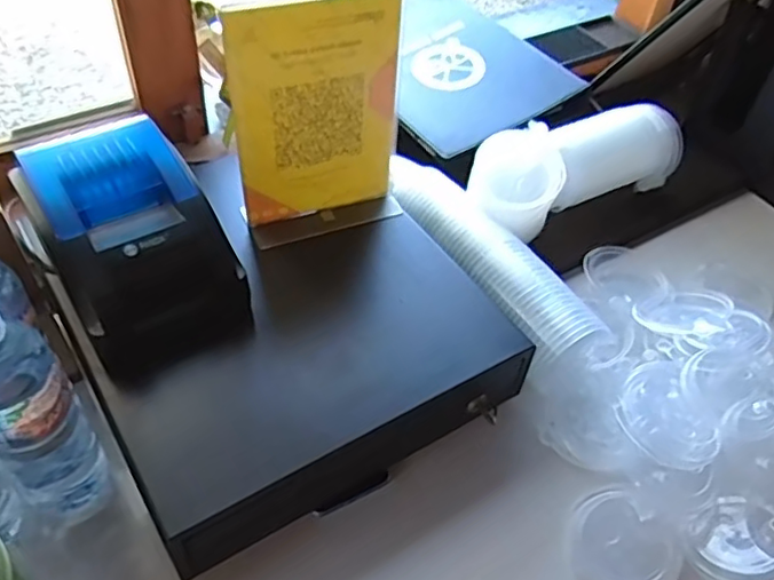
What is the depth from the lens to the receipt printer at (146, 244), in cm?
55.1
